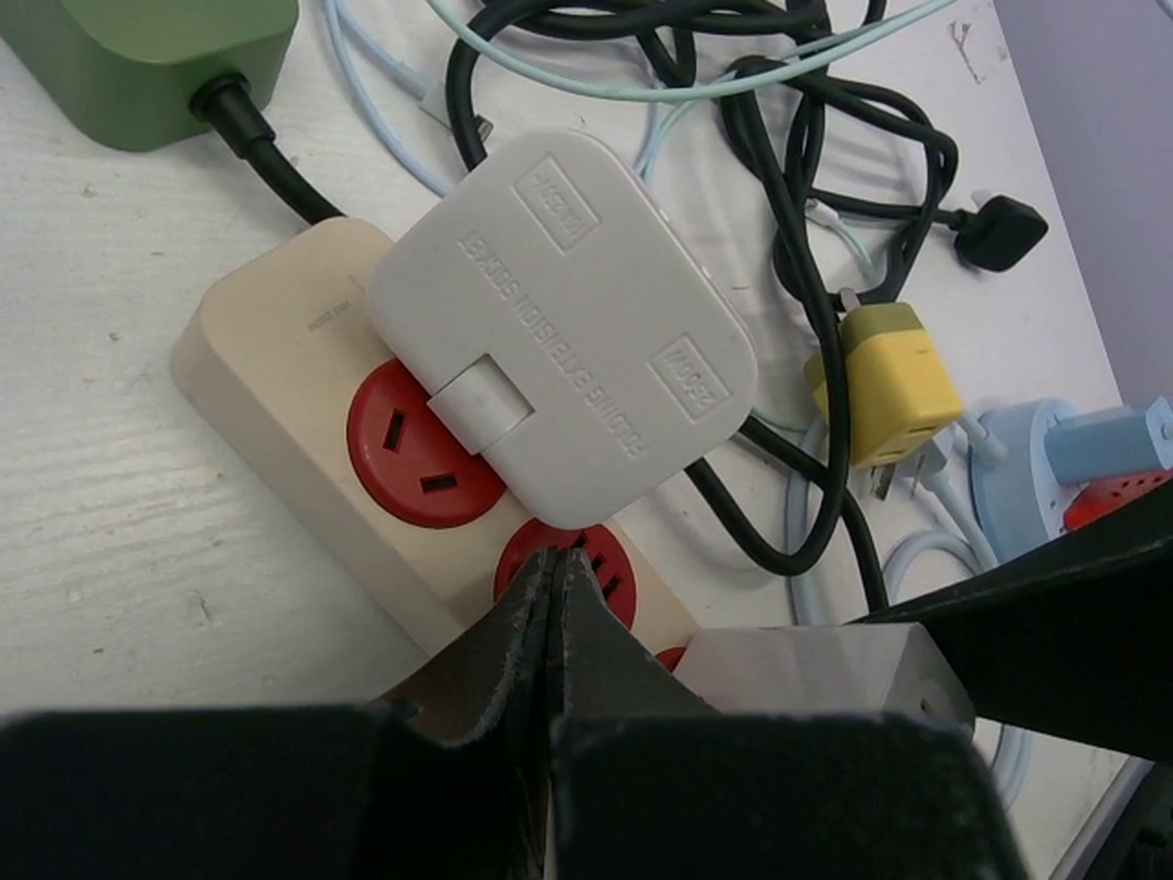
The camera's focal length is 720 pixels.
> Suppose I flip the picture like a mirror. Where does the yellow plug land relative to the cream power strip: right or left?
left
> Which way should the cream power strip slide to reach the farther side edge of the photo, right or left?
right
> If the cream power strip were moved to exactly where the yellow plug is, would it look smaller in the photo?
yes
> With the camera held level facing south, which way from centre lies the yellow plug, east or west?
west
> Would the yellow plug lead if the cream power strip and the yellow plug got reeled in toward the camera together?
no
